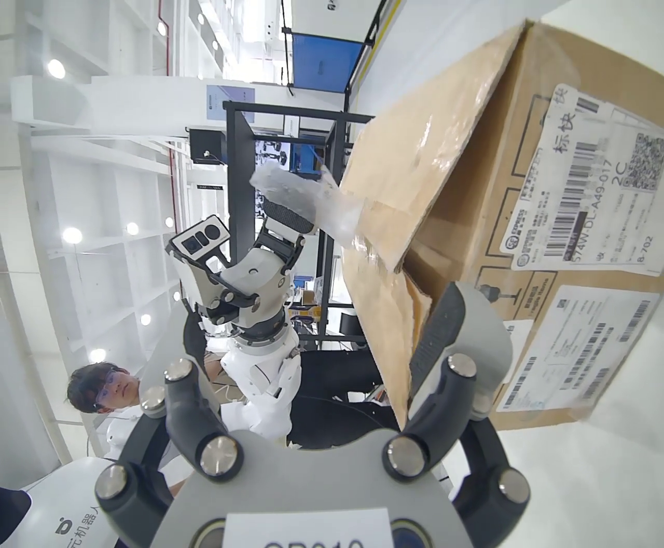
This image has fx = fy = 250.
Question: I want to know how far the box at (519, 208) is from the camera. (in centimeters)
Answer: 11.8 centimeters

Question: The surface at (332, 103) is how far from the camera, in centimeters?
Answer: 380.6 centimeters

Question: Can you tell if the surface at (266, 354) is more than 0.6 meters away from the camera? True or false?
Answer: false

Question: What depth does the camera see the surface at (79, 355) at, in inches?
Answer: 137.1 inches

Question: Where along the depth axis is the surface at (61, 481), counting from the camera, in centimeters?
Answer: 33.8 centimeters

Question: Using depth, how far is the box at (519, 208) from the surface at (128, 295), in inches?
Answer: 221.4 inches

